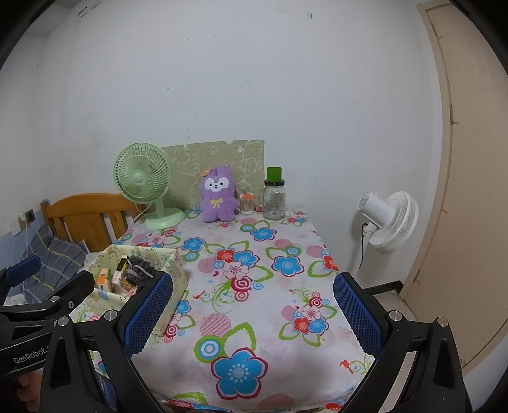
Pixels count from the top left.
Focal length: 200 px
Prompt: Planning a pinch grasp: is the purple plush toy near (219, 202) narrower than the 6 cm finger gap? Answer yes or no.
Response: No.

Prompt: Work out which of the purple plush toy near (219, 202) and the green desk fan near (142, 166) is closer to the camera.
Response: The green desk fan.

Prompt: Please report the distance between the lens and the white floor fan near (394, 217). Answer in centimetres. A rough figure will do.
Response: 64 cm.

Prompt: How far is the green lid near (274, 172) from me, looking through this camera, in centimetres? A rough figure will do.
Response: 65 cm.

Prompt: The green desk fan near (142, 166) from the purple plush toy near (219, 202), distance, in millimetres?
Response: 302 mm.

